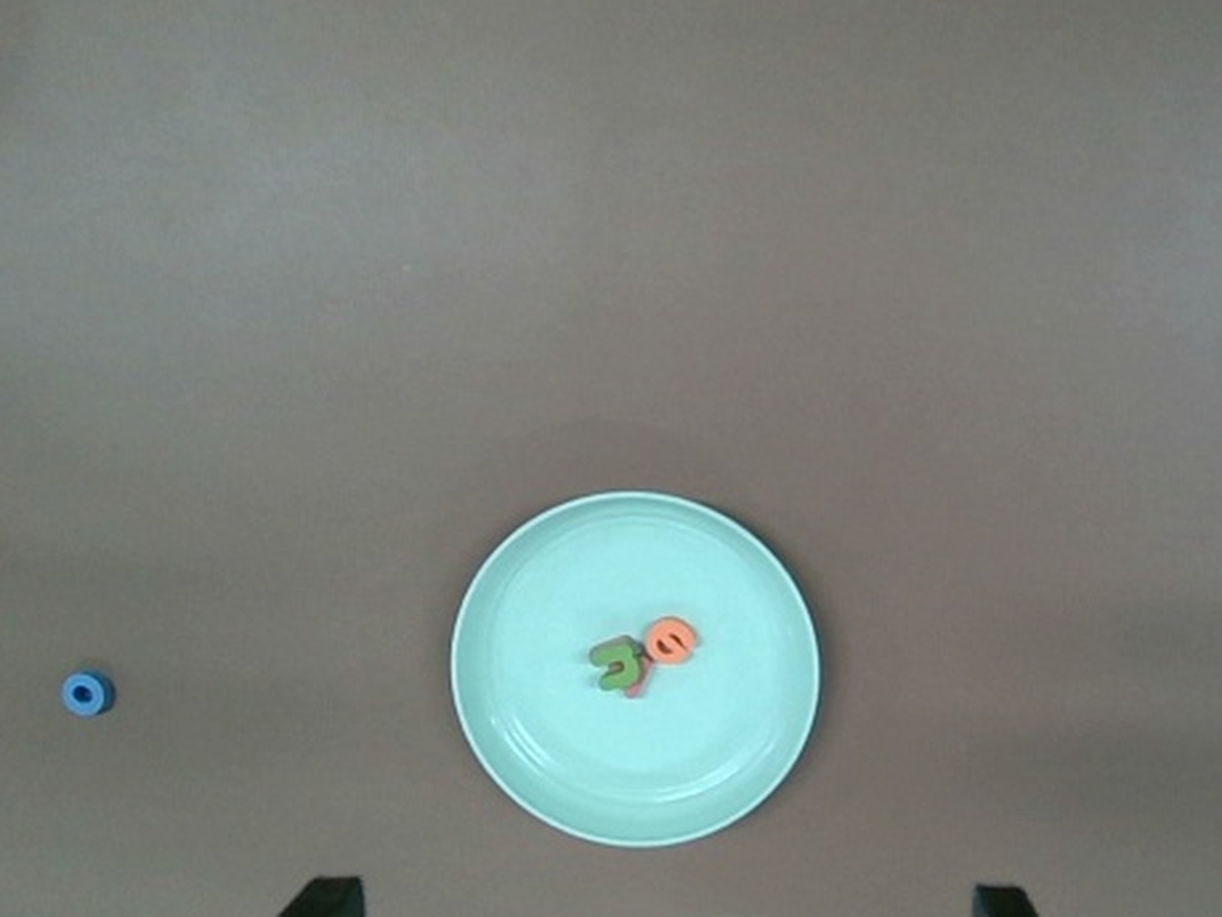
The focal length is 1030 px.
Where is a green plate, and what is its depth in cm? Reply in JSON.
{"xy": [527, 742], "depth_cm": 58.0}
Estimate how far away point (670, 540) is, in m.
0.558
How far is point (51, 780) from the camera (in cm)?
60.6
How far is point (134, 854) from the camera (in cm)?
61.3
